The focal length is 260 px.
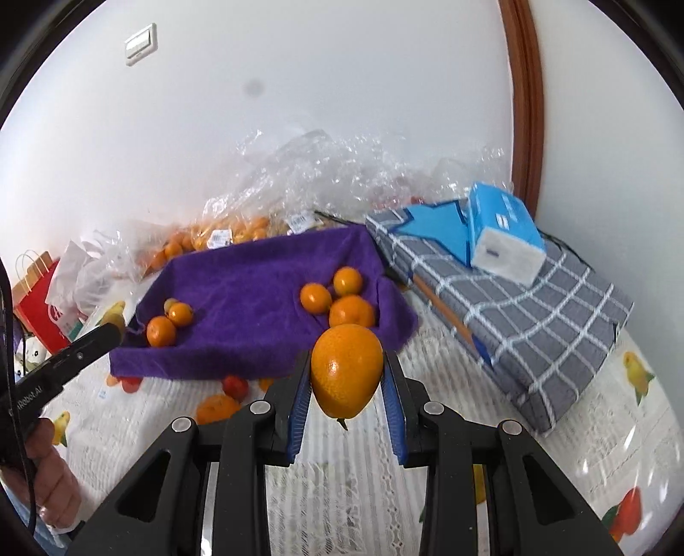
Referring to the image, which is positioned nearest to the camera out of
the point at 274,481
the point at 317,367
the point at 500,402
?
the point at 317,367

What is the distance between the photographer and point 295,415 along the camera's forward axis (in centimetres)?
7.8

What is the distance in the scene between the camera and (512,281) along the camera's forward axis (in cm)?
27.1

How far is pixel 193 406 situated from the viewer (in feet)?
0.68

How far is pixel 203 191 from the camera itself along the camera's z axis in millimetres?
470

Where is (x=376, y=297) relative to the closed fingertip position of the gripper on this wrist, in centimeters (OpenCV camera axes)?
(2.9, -3.0, 13.0)

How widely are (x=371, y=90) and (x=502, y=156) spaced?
322 mm

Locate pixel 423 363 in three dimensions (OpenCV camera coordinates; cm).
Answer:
(6.9, 6.5, 22.4)

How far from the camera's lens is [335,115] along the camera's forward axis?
416 mm

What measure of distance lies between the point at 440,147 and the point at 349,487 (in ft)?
1.85

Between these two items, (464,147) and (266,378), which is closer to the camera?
(266,378)

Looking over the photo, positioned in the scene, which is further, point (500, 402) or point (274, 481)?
point (500, 402)

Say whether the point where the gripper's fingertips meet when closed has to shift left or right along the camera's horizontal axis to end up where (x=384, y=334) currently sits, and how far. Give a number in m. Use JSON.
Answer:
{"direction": "right", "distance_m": 0.030}

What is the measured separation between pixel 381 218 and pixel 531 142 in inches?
16.69

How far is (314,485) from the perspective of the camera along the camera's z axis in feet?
0.49

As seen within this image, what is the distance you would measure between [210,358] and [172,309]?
115 mm

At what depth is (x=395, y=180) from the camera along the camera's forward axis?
0.44 meters

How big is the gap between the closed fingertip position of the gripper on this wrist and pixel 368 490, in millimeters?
104

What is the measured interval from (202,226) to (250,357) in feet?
1.18

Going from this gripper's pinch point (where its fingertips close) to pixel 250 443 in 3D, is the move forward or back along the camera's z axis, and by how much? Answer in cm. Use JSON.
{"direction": "back", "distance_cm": 6.9}

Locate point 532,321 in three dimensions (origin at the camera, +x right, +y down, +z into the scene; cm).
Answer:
(18.9, 3.1, 21.8)

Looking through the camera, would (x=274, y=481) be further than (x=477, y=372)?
No

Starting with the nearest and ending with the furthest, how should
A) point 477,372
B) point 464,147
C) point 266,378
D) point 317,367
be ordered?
point 317,367, point 477,372, point 266,378, point 464,147

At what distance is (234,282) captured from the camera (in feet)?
1.15

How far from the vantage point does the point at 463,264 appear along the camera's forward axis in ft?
0.93

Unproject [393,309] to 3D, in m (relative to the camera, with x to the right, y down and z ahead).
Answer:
(0.042, 0.017, 0.236)

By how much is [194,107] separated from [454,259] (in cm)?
54.5
